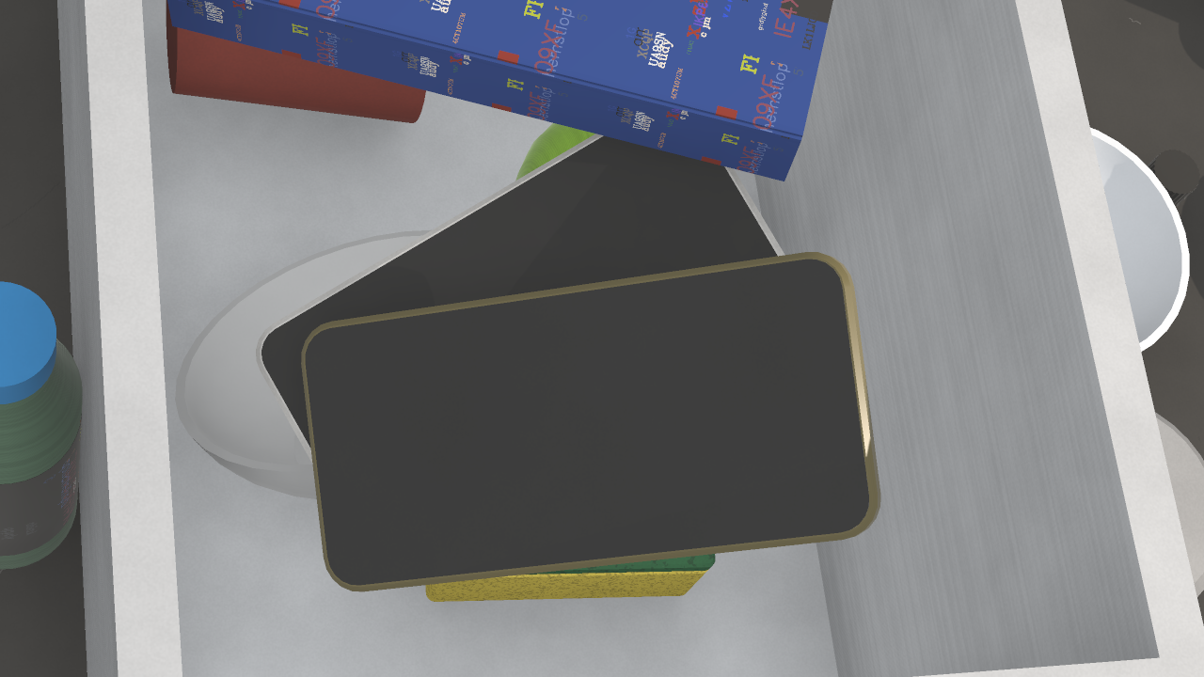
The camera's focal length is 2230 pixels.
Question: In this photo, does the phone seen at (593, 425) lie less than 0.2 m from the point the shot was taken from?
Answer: No

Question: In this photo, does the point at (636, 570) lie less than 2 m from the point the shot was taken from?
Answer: Yes

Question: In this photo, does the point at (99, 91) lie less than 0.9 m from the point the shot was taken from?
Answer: Yes

